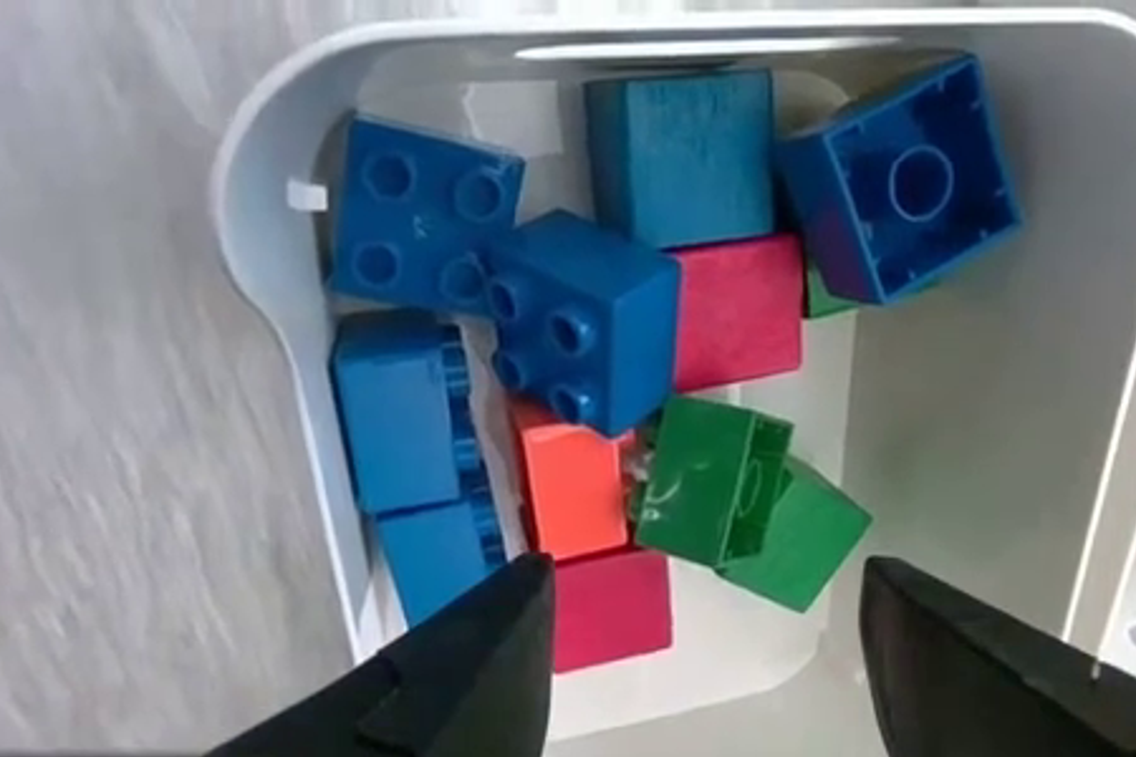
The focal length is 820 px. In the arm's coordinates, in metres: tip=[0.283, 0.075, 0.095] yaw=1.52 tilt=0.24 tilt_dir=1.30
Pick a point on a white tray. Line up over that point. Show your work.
White tray: pixel (940, 379)
Going straight down, the gripper lands at: (625, 434)
Error right in the image ≈ 0.076 m
Error up in the image ≈ 0.002 m
Image right, in the arm's axes = (cos(yaw), sin(yaw)) = (cos(1.52), sin(1.52)) = (0.051, 0.999)
Image up, in the arm's axes = (-sin(yaw), cos(yaw)) = (-0.999, 0.051)
Move = error right × image right + error up × image up = 0.076 × (0.051, 0.999) + 0.002 × (-0.999, 0.051) = (0.002, 0.076) m
Goal = tip + move = (0.283, 0.075) + (0.002, 0.076) = (0.285, 0.151) m
Length of the move = √(0.002² + 0.076²) = 0.076 m
Lined up before moving (within 0.02 m)? 0.076 ≥ 0.02, so no
